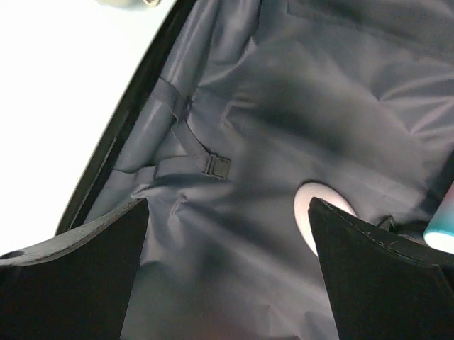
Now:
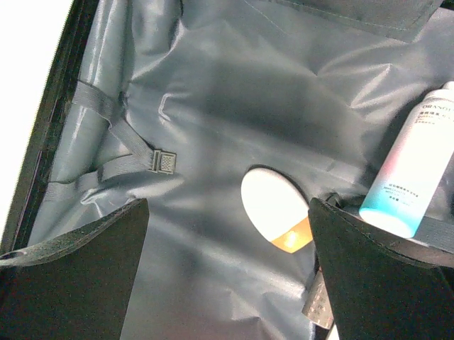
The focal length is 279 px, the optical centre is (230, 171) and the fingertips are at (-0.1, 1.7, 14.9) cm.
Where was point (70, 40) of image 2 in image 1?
[161, 40]
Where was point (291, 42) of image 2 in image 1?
[360, 66]
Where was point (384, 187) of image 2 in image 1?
[453, 212]
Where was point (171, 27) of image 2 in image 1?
[245, 42]
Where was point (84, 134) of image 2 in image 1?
[152, 128]
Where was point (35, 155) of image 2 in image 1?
[109, 140]
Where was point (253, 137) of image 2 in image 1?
[312, 152]
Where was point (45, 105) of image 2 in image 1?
[128, 94]
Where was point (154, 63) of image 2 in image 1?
[223, 73]
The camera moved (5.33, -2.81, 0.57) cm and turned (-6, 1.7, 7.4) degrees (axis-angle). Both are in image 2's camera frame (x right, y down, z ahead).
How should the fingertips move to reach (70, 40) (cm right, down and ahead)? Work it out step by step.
In image 1: (161, 40)
Lens distortion: small
Corrected for the turn = (161, 40) rotated by (6, -1.7, -7.4) degrees = (129, 13)
Shift in x = 129 - 70 = 59 px
Pixels from centre = 129 - 230 = -101 px
Depth = (focal length * move right - pixels from centre * move ahead) / shift = (279 * 5.33 - (-101) * 0.57) / 59 = (1487.07 - (-57.57)) / 59 = 1544.64 / 59 = 26.2 cm
Right of the camera: about -15.2 cm
Down from the camera: about -12.6 cm
From the fingertips = (right, down, depth) - fingertips = (-15.2, -12.6, 26.2) - (-0.1, 1.7, 14.9) = (-15.1, -14.3, 11.3) cm
Between the fingers? no
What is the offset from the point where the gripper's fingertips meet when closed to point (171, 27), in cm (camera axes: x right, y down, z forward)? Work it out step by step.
In image 1: (245, 42)
Lens distortion: small
Corrected for the turn = (245, 42) rotated by (6, -1.7, -7.4) degrees = (218, 4)
Shift in x = 218 - 171 = 47 px
Pixels from centre = 218 - 230 = -12 px
Depth = (focal length * move right - pixels from centre * move ahead) / shift = (279 * 5.33 - (-12) * 0.57) / 47 = (1487.07 - (-6.84)) / 47 = 1493.91 / 47 = 31.8 cm
Right of the camera: about -6.8 cm
Down from the camera: about -16.7 cm
From the fingertips = (right, down, depth) - fingertips = (-6.8, -16.7, 31.8) - (-0.1, 1.7, 14.9) = (-6.7, -18.4, 16.9) cm
Between the fingers? no
